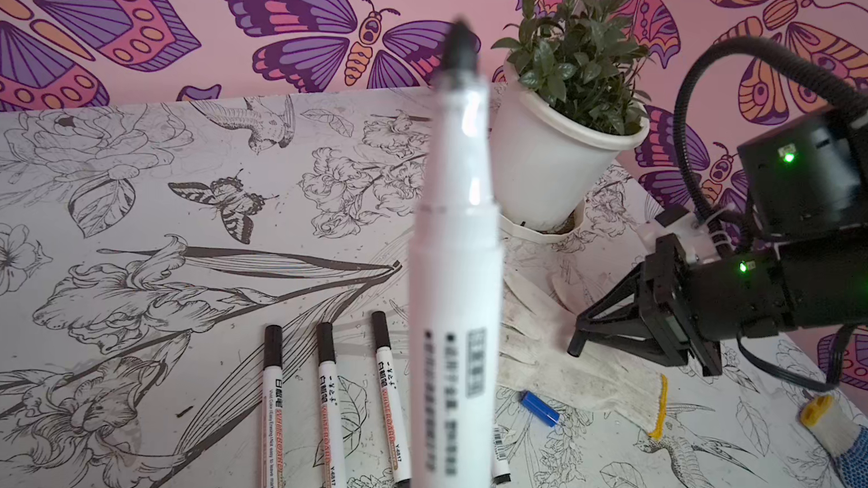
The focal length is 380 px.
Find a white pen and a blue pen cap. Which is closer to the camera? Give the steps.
White pen: pixel (328, 362), depth ≈ 30.0 cm
Blue pen cap: pixel (529, 399), depth ≈ 33.8 cm
Depths: 30.0 < 33.8
Answer: white pen
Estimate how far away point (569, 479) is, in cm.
32.0
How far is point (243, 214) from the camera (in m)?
0.36
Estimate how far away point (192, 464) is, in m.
0.25
